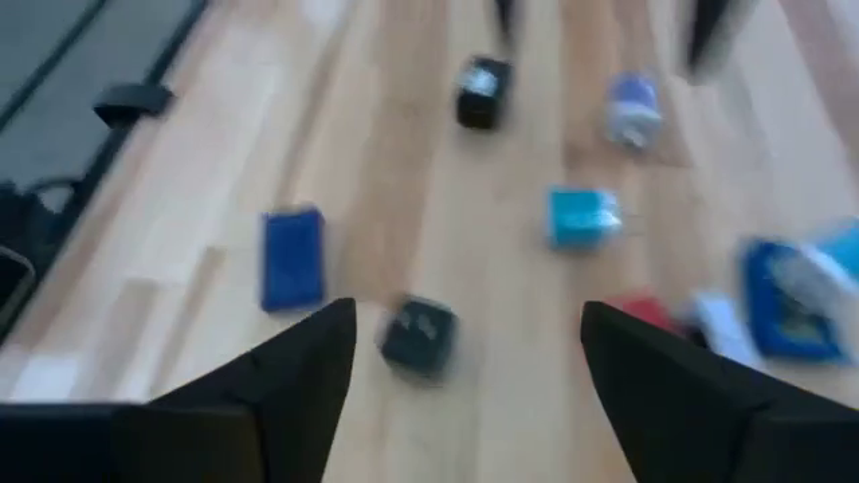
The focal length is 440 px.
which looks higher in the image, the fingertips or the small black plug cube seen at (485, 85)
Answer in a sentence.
In the image, the small black plug cube seen at (485, 85) appears higher than the fingertips.
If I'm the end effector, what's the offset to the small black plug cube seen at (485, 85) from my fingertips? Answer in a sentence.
The fingertips will meet the small black plug cube seen at (485, 85) after a gripper-frame move of 2.4 centimetres right, 5.3 centimetres up and 20.6 centimetres forward.
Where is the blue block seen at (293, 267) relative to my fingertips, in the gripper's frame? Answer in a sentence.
The hand-frame displacement from the fingertips to the blue block seen at (293, 267) is 8.8 centimetres left, 4.3 centimetres down and 12.9 centimetres forward.
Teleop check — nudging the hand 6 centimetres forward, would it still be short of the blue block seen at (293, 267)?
Yes.
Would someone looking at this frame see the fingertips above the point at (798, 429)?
Yes.
